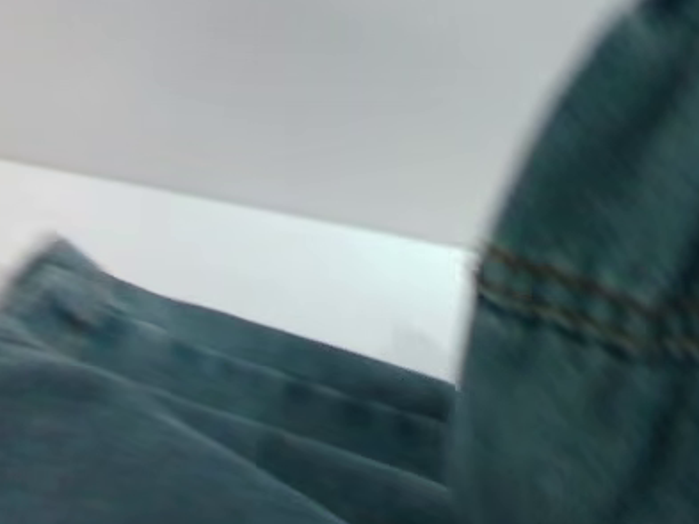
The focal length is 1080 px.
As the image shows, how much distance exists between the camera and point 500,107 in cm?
40.6

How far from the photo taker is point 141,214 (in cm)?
37.1

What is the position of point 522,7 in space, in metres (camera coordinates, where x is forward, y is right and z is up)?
(0.380, 0.061, 0.090)

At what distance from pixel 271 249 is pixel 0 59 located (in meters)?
0.109

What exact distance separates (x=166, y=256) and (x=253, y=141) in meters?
0.057

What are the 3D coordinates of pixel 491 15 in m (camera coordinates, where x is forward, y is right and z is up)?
(0.378, 0.050, 0.087)

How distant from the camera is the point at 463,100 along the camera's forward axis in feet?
1.311

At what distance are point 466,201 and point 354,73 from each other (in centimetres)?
8.2

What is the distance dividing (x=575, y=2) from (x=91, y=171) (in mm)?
181

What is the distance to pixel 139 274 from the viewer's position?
0.344 meters

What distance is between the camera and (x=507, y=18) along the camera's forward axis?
381 millimetres

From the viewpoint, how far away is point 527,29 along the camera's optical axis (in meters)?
0.386

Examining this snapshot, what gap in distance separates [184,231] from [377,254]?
7.9 centimetres

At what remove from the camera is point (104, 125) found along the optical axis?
1.205 feet

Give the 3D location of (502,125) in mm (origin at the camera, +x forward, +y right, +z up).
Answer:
(412, 59, 53)

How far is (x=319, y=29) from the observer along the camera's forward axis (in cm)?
36.4

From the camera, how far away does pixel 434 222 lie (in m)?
0.436

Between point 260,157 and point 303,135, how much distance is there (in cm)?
1.7
